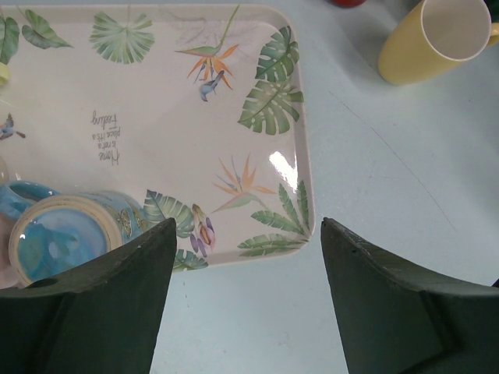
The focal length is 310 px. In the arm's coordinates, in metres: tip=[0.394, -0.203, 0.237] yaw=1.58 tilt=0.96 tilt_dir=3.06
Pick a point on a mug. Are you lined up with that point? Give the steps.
Mug: at (442, 34)
Where the gripper would land if lowered vertically: (227, 216)
Offset right in the image ≈ 0.254 m
Offset up in the image ≈ 0.216 m
Image right, in the arm's axes = (cos(yaw), sin(yaw)) = (cos(1.58), sin(1.58)) = (-0.009, 1.000)
Image up, in the arm's axes = (-sin(yaw), cos(yaw)) = (-1.000, -0.009)
Move = offset right × image right + offset up × image up = 0.254 × (-0.009, 1.000) + 0.216 × (-1.000, -0.009) = (-0.218, 0.252) m
Target = tip + move = (0.394, -0.203) + (-0.218, 0.252) = (0.176, 0.049) m
Distance to move = √((-0.218)² + 0.252²) = 0.333 m
Lined up (within 0.02 m)? 0.333 ≥ 0.02, so no
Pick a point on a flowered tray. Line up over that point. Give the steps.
Flowered tray: at (168, 105)
Where the gripper would land if lowered vertically: (227, 216)
Offset right in the image ≈ -0.069 m
Offset up in the image ≈ 0.131 m
Image right, in the arm's axes = (cos(yaw), sin(yaw)) = (cos(1.58), sin(1.58)) = (-0.009, 1.000)
Image up, in the arm's axes = (-sin(yaw), cos(yaw)) = (-1.000, -0.009)
Move = offset right × image right + offset up × image up = -0.069 × (-0.009, 1.000) + 0.131 × (-1.000, -0.009) = (-0.130, -0.070) m
Target = tip + move = (0.394, -0.203) + (-0.130, -0.070) = (0.264, -0.273) m
Distance to move = √((-0.130)² + (-0.070)²) = 0.148 m
Lined up already (within 0.02 m)? 0.148 ≥ 0.02, so no
